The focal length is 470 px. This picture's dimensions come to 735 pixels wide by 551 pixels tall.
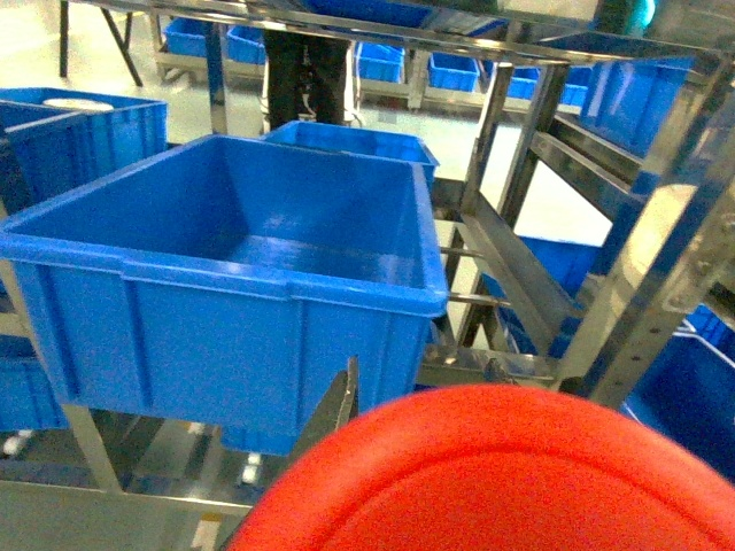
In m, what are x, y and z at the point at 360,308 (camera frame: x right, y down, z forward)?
(-0.014, 0.018, 0.354)

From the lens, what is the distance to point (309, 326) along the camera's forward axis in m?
0.365

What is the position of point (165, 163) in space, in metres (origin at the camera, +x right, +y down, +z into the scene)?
(-0.273, -0.157, 0.594)

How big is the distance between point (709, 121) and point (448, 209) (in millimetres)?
890

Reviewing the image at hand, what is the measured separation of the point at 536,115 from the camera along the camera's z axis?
1044mm

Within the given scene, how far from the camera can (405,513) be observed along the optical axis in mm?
63

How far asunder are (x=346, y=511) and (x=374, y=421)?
1.5 cm

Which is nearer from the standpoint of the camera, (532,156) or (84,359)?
(84,359)

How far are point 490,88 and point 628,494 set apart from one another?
1132 mm

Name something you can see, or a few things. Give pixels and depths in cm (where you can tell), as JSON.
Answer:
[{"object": "large deep blue container", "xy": [230, 263]}, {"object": "red button", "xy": [495, 482], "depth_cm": 6.4}]

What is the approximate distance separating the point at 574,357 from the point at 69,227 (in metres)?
0.561

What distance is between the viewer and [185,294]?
13.89 inches

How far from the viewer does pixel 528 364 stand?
0.606 metres

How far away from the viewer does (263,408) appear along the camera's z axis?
1.346ft

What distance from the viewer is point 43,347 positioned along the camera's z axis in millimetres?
387

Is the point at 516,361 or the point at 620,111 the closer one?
the point at 516,361

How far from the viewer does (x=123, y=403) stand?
41.6cm

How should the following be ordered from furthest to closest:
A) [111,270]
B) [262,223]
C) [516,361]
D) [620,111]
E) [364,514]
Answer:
[620,111], [262,223], [516,361], [111,270], [364,514]
